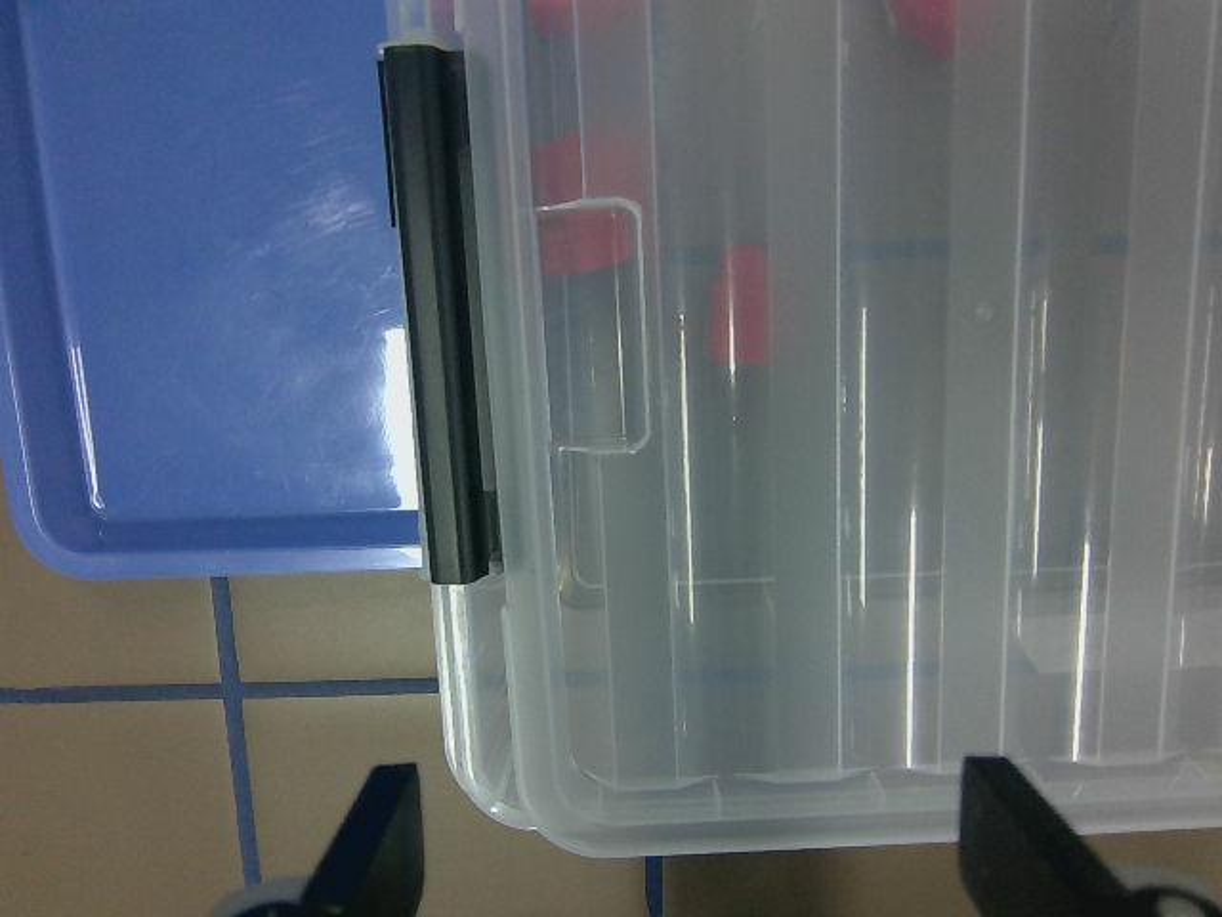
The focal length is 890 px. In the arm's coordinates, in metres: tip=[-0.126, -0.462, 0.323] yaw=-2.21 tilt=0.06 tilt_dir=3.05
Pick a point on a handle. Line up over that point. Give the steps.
Handle: at (438, 306)
Going straight down, the gripper lands at: (625, 472)
Offset right in the picture: about -0.065 m
Offset up in the picture: about 0.089 m
Picture right, in the arm's axes = (cos(yaw), sin(yaw)) = (cos(-2.21), sin(-2.21)) = (-0.597, -0.803)
Picture up, in the arm's axes = (-sin(yaw), cos(yaw)) = (0.803, -0.597)
Move = offset right * picture right + offset up * picture up = -0.065 * (-0.597, -0.803) + 0.089 * (0.803, -0.597) = (0.110, -0.001) m
Goal = tip + move = (-0.126, -0.462) + (0.110, -0.001) = (-0.016, -0.463) m
Length of the move = sqrt(0.110^2 + (-0.001)^2) = 0.110 m
Lined up already (within 0.02 m)? 0.110 >= 0.02, so no
